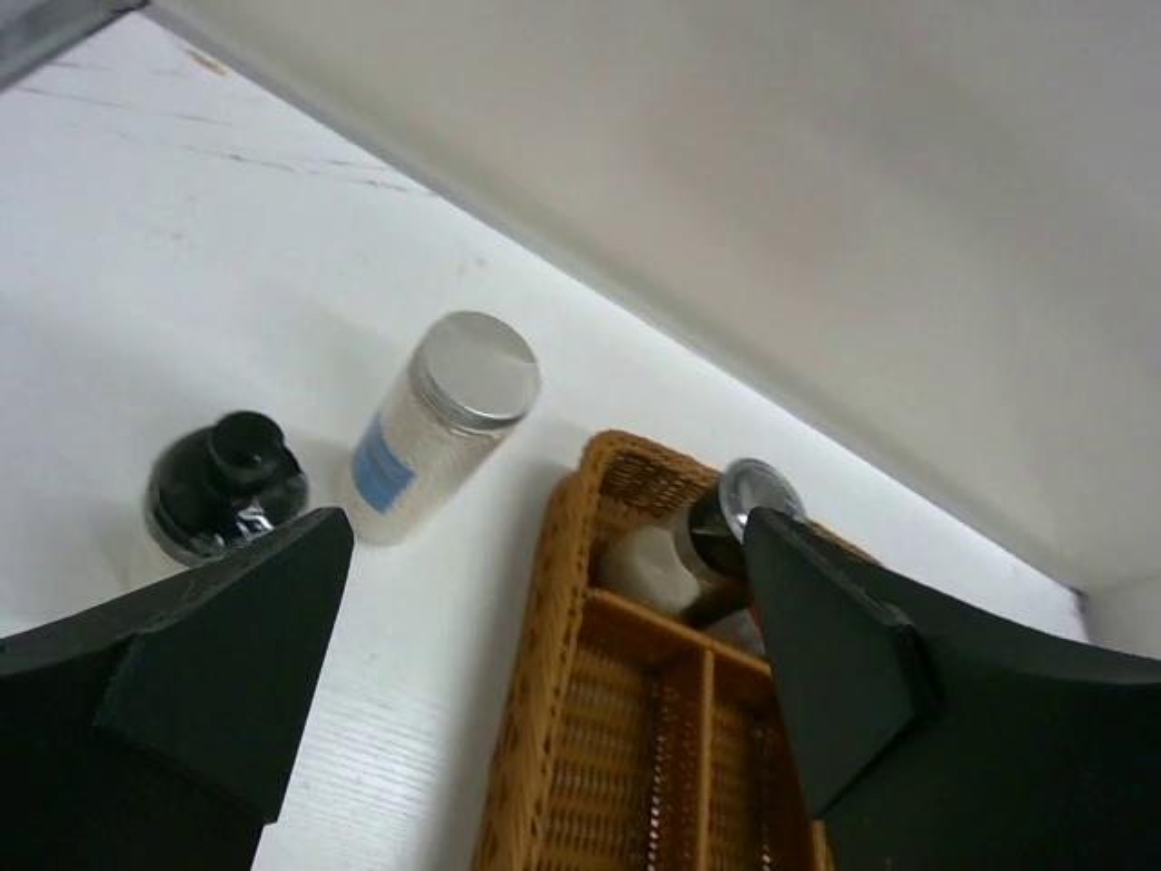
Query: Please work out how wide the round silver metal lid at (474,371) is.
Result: 0.056 metres.
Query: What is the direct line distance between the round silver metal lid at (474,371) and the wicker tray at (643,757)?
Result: 0.260 metres.
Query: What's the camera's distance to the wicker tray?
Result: 0.421 metres.
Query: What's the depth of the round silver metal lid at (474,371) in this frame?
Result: 0.311 metres.
